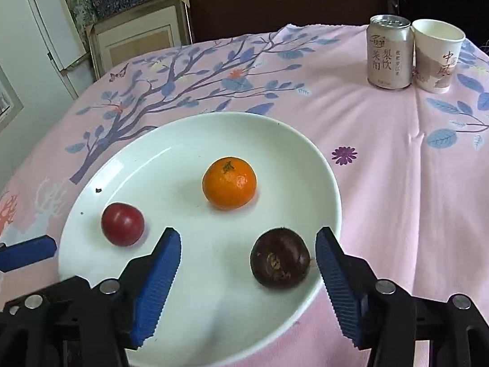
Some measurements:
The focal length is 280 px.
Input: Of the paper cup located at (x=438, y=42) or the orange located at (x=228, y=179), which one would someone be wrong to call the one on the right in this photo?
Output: The orange
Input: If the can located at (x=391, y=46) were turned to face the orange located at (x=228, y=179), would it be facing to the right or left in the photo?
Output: Left
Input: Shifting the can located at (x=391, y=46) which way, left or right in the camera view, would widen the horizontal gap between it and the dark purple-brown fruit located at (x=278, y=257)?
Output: Right
